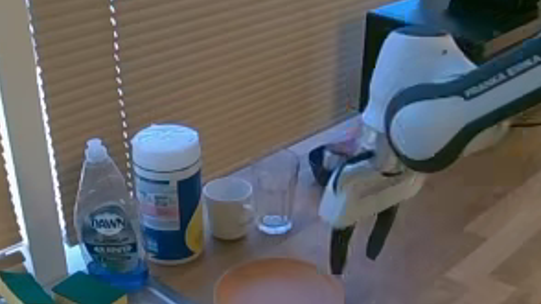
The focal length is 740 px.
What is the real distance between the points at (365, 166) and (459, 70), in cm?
16.5
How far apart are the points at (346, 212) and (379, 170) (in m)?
0.072
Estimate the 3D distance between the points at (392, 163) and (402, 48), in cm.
14.5
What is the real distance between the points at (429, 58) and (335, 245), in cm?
28.3
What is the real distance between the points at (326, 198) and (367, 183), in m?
0.055
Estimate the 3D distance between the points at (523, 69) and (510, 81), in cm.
1.7
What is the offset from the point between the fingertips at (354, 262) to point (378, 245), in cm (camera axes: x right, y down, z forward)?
3.7, -2.4, 1.3
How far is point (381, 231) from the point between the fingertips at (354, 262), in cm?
6.1
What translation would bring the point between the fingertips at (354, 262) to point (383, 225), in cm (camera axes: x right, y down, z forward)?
4.2, -5.3, -0.4
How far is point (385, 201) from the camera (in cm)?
101.1
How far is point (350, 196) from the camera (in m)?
0.935
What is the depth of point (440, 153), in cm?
80.0
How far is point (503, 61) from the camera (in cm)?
74.5
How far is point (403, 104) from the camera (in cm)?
81.2
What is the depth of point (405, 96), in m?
0.816
